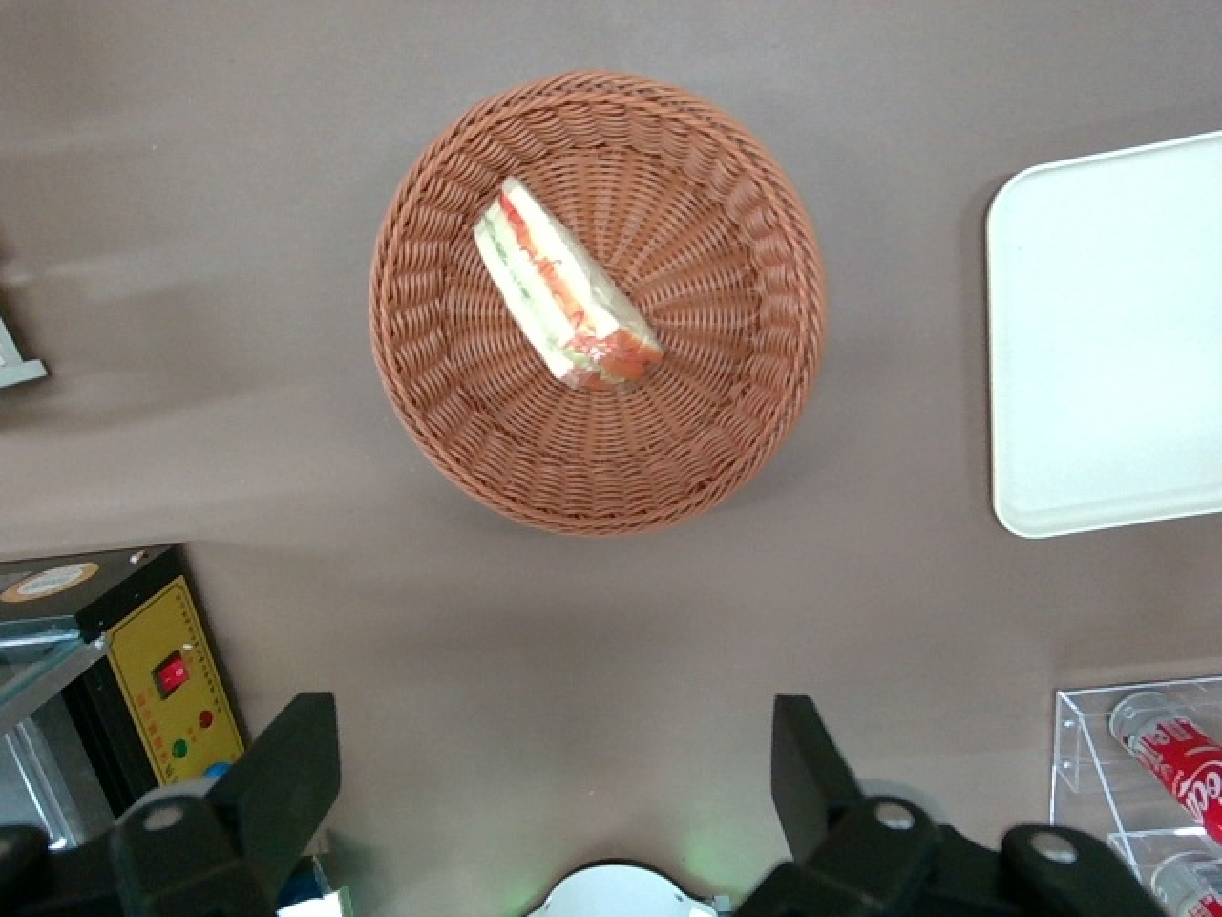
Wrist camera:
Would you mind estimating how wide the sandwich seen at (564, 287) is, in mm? 56 mm
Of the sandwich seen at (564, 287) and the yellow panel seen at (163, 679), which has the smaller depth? the sandwich
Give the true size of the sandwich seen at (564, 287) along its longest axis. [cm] 14.5 cm
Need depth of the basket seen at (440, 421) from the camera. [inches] 20.3 in
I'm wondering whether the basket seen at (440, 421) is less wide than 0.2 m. nope
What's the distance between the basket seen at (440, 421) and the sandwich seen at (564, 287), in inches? 5.9 in
